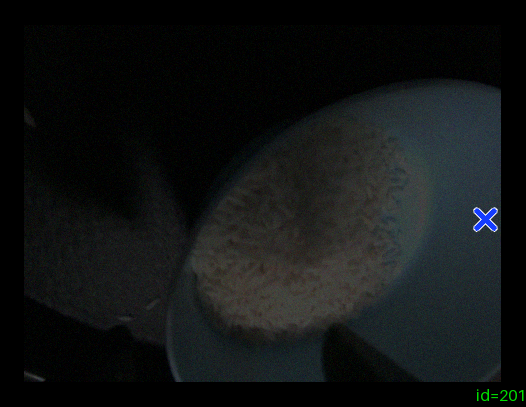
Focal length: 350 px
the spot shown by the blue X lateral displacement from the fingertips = right 8.8 centimeters
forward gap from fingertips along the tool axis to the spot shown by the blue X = 3.5 centimeters
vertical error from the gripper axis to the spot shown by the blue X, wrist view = up 2.1 centimeters
